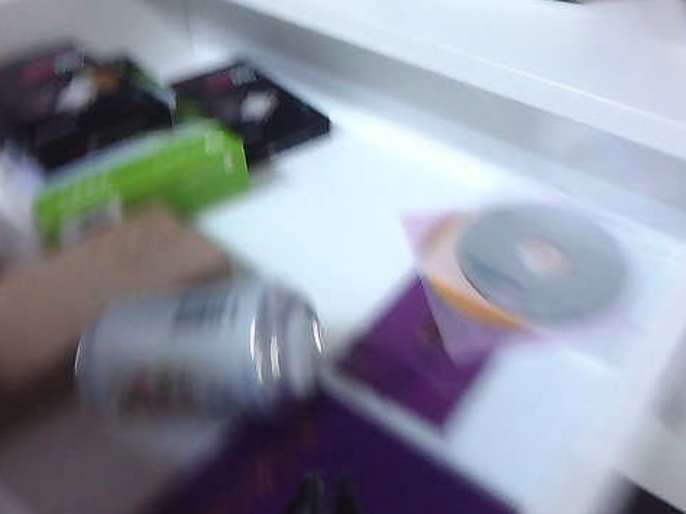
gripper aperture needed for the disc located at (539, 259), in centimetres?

Approx. 11.5cm

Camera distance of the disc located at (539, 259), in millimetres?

Approx. 462mm

